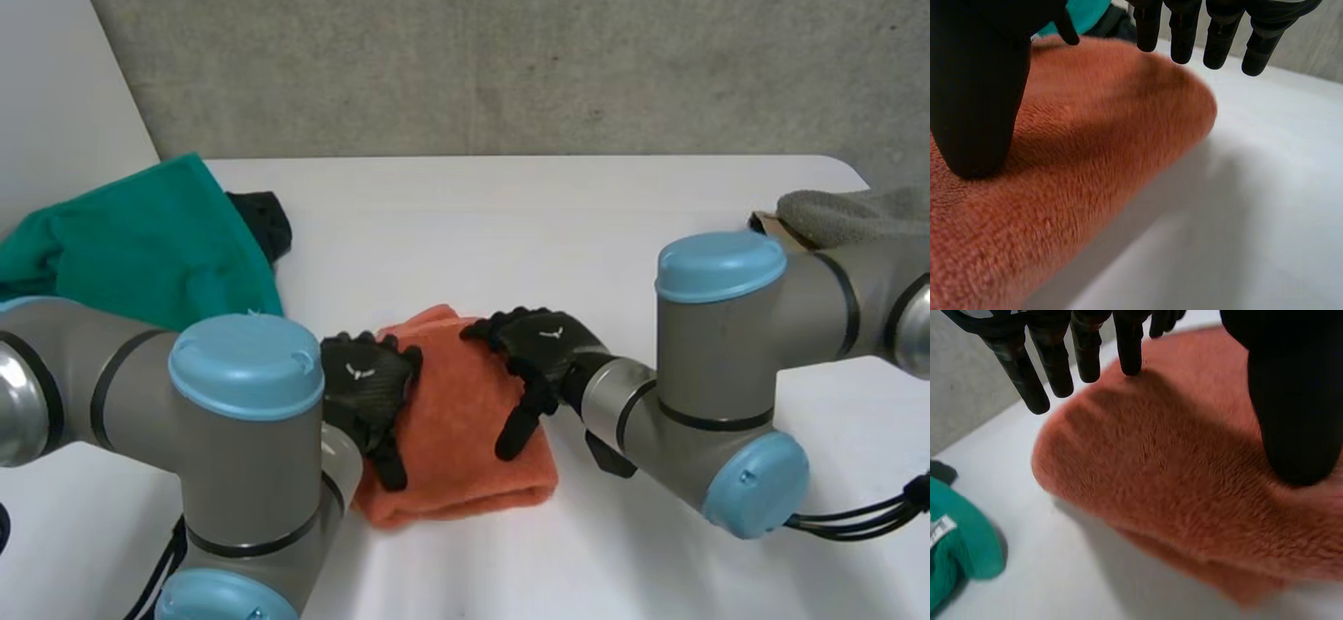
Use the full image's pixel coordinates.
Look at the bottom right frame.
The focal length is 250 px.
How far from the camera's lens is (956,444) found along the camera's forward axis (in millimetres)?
594

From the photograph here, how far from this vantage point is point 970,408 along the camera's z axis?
0.596m

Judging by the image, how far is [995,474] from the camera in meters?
0.330

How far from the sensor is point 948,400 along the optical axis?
1.865 ft

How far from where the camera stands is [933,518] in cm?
26.1

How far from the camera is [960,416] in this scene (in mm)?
590

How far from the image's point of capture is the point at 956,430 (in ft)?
1.955

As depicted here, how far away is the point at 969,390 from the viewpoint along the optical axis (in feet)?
1.907

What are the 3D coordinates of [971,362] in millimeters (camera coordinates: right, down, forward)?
(-372, -237, 565)

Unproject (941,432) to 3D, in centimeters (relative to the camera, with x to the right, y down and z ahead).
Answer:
(-45.5, -7.9, 58.3)

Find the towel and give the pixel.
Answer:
(1175, 477)

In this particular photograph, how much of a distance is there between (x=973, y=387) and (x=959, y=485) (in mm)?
340

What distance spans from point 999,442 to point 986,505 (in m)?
0.178
